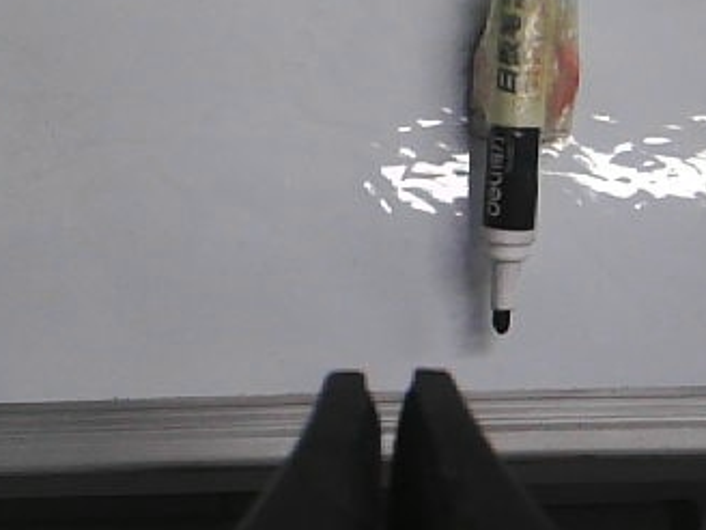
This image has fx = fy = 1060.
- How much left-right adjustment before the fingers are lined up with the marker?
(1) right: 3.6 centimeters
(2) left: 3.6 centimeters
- 1
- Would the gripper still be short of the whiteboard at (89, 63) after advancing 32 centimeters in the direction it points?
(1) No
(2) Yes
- 1
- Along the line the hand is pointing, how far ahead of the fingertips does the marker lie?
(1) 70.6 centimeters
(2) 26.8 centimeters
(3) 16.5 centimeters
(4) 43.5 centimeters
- 3
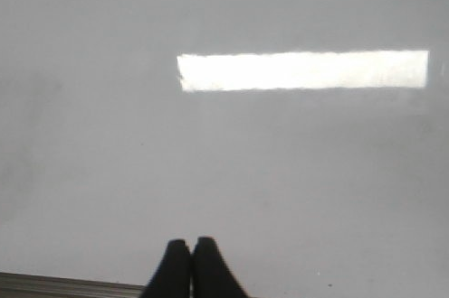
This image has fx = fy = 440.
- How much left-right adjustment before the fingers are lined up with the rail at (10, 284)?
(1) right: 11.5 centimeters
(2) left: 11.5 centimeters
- 2
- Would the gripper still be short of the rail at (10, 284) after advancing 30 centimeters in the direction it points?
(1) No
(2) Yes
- 1
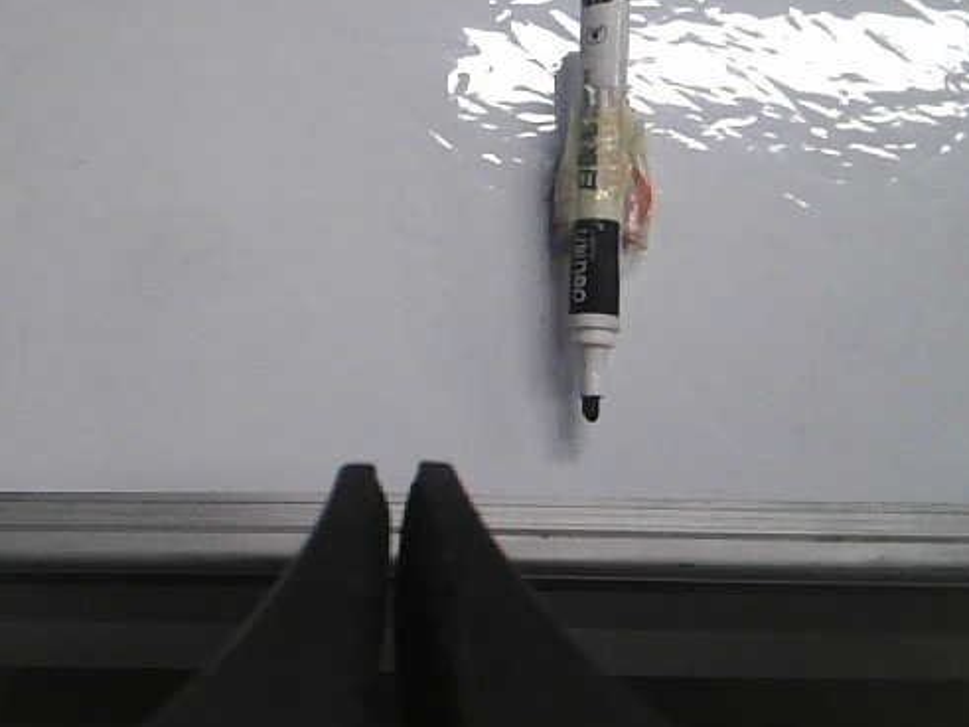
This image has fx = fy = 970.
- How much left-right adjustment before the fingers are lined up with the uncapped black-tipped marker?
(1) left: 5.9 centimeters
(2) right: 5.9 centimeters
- 2
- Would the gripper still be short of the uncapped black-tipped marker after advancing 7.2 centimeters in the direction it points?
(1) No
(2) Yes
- 2
